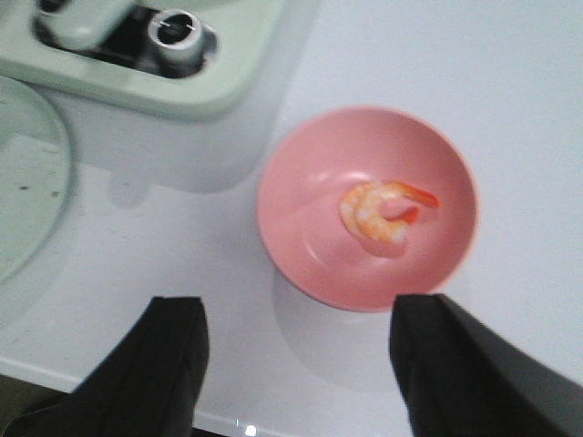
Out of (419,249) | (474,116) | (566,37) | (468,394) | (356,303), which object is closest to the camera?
(468,394)

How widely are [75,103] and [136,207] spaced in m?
0.10

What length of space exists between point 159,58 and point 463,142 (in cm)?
23.3

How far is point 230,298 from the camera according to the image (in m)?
0.31

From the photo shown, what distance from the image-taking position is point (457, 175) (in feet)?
0.94

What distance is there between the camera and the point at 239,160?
1.140 feet

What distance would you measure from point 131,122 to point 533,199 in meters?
0.31

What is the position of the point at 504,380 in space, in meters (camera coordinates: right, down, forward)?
(0.035, 0.028, 0.074)

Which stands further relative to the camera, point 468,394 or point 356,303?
point 356,303

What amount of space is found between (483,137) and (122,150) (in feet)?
0.92

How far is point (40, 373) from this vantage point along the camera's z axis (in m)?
0.30

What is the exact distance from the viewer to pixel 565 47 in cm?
38.1

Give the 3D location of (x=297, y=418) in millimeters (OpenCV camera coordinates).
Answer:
(6, 135, 290)

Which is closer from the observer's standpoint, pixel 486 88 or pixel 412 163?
pixel 412 163

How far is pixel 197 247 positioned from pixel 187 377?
9.35 inches

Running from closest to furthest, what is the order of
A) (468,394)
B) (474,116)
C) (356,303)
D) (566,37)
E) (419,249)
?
(468,394), (356,303), (419,249), (474,116), (566,37)

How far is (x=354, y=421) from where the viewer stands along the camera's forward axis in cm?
28.9

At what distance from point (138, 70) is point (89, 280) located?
0.15m

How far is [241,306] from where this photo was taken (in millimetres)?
312

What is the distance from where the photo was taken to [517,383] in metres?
0.07

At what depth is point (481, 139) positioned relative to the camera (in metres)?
0.35

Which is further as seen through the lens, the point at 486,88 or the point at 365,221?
the point at 486,88

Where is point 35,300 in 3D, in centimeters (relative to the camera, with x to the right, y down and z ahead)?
(-17.4, 6.4, 31.1)
